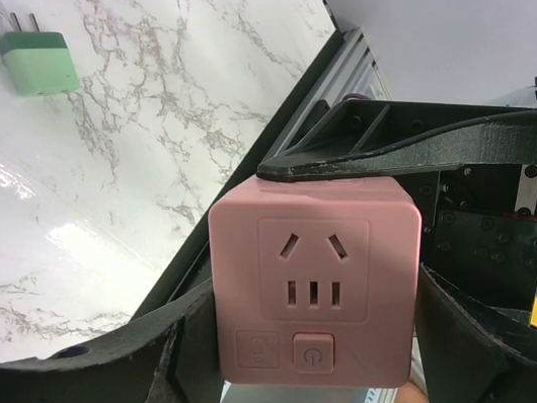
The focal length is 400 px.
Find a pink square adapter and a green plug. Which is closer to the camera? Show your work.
Pink square adapter: pixel (316, 259), depth ≈ 10.9 cm
Green plug: pixel (36, 57), depth ≈ 30.8 cm
Comparison: 10.9 < 30.8
Closer to the camera: pink square adapter
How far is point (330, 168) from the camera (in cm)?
13.9
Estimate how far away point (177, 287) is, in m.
0.442
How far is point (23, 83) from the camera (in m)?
0.312
